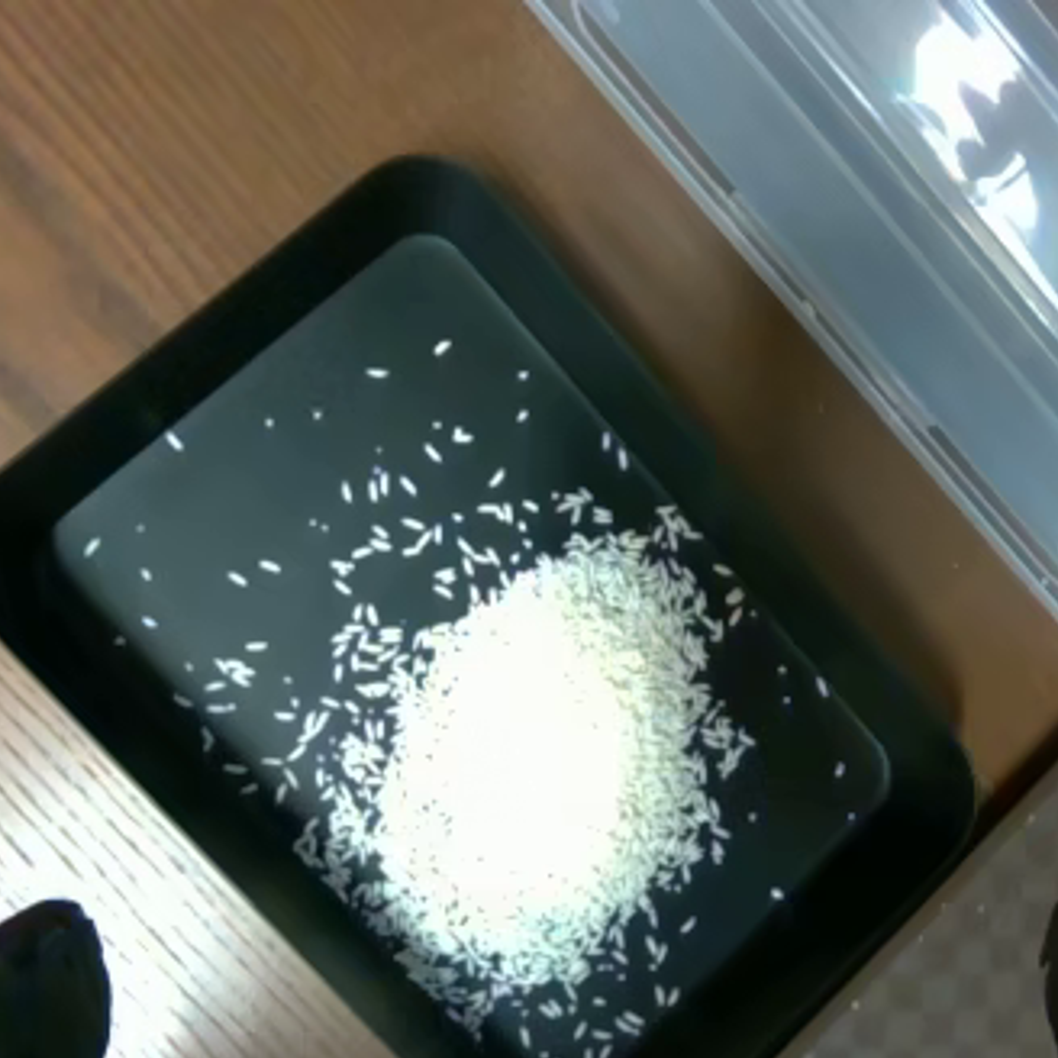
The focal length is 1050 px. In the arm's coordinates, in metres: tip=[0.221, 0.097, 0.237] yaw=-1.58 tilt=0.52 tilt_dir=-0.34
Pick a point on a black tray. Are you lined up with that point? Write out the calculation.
Black tray: at (179, 488)
Going straight down, the gripper lands at: (428, 710)
Offset right in the picture ≈ -0.078 m
Offset up in the picture ≈ 0.069 m
Picture right, in the arm's axes = (cos(yaw), sin(yaw)) = (cos(-1.58), sin(-1.58)) = (-0.009, -1.000)
Picture up, in the arm's axes = (-sin(yaw), cos(yaw)) = (1.000, -0.009)
Move = offset right · picture right + offset up · picture up = -0.078 · (-0.009, -1.000) + 0.069 · (1.000, -0.009) = (0.070, 0.077) m
Target = tip + move = (0.221, 0.097) + (0.070, 0.077) = (0.291, 0.174) m
Distance to move = √(0.070² + 0.077²) = 0.104 m
Lined up (within 0.02 m)? 0.104 ≥ 0.02, so no
